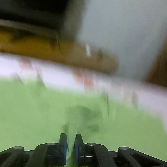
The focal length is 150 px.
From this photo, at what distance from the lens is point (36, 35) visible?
30.08 inches

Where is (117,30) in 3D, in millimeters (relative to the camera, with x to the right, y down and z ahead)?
(267, -420, 1126)

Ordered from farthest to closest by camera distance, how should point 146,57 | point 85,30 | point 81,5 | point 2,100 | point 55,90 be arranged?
point 146,57 > point 85,30 > point 81,5 > point 55,90 > point 2,100

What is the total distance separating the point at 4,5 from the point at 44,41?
286 millimetres

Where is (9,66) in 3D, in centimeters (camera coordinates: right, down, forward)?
(-13.8, -3.5, 26.0)

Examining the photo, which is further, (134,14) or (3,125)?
(134,14)

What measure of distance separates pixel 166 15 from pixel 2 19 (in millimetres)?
1295

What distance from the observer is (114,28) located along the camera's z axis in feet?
3.645

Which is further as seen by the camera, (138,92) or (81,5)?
(81,5)

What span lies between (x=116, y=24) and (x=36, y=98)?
1057 mm

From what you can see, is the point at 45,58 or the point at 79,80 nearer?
the point at 79,80

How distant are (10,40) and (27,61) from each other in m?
0.388

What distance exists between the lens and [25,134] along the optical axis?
0.486 feet

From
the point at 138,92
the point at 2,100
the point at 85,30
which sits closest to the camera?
the point at 2,100

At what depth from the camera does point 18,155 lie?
77mm

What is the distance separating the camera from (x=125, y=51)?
1.250 metres

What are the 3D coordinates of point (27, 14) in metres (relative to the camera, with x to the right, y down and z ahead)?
(-0.264, -0.346, 0.654)

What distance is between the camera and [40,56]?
2.007 feet

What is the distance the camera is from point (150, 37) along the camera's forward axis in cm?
123.2

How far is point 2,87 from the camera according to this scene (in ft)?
0.648

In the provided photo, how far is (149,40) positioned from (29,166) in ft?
4.623

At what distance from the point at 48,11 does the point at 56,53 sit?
0.751 feet

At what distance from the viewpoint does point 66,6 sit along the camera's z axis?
687 mm
